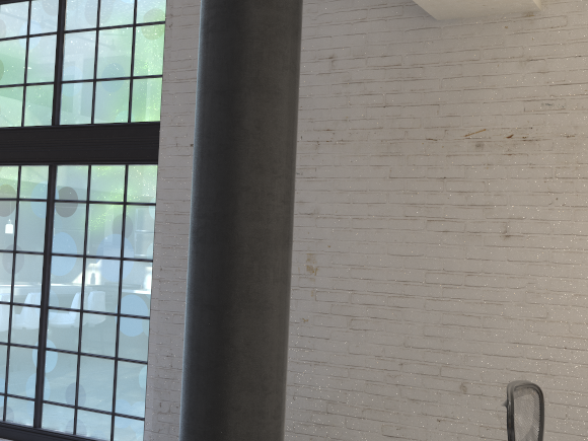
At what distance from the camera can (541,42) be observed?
515 cm

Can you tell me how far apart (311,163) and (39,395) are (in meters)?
3.00

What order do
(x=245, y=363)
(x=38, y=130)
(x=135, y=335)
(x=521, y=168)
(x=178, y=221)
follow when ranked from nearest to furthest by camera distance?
(x=245, y=363) < (x=521, y=168) < (x=178, y=221) < (x=135, y=335) < (x=38, y=130)

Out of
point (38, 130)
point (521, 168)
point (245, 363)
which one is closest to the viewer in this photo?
point (245, 363)

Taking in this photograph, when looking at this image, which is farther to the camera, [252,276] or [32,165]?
[32,165]

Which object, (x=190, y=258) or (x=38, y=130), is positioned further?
(x=38, y=130)

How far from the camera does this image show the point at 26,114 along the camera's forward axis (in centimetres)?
721

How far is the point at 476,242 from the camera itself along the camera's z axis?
17.2 feet

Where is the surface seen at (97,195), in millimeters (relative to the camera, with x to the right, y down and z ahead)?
(-1516, -195, 6847)

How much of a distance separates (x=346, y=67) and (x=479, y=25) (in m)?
0.84

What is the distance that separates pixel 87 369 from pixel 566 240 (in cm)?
366

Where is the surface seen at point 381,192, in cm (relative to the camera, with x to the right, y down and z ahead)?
(53, -17, 551)

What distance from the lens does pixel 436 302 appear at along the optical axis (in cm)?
533

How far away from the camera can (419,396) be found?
17.6 feet

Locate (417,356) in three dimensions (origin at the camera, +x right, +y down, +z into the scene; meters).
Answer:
(0.71, 0.79, 5.37)

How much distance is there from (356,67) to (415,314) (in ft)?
5.10

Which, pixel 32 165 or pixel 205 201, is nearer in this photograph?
pixel 205 201

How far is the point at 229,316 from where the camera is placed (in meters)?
4.31

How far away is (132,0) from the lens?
268 inches

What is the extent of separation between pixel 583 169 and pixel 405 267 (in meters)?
1.13

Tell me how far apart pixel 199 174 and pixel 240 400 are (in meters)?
1.11

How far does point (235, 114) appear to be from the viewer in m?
4.35

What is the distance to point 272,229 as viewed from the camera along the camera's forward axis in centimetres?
438
